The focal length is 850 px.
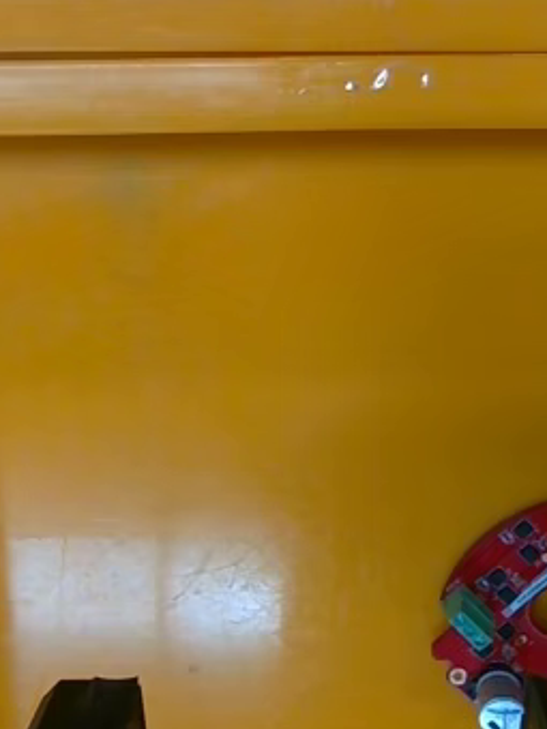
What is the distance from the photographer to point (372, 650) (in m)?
0.302

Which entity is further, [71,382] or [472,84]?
[71,382]

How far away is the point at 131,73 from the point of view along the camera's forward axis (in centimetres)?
17.1

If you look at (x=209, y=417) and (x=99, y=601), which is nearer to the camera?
(x=209, y=417)

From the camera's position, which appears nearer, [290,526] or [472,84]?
[472,84]

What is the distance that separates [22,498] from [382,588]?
12.4 centimetres

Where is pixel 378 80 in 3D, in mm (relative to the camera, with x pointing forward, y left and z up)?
(169, -22, 58)

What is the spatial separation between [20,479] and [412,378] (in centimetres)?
13.0

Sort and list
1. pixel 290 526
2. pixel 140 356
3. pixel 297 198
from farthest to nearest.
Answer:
1. pixel 290 526
2. pixel 140 356
3. pixel 297 198

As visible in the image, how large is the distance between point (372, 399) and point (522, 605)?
0.296 feet

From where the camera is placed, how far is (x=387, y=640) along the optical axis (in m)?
0.300

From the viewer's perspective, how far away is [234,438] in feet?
0.894

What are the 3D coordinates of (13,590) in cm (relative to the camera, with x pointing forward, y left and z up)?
(29.8, 8.7, -7.6)

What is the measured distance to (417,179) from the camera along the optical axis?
238mm

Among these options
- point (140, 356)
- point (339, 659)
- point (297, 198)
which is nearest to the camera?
point (297, 198)

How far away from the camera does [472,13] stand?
0.163 m

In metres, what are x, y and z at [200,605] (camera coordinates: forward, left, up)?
(0.298, 0.024, -0.082)

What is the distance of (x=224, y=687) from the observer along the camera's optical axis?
0.311 m

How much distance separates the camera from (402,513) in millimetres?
280

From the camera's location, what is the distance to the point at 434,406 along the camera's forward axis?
0.869ft

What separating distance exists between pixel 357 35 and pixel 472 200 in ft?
0.283

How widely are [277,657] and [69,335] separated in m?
0.136

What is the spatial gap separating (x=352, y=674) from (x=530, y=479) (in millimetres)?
97
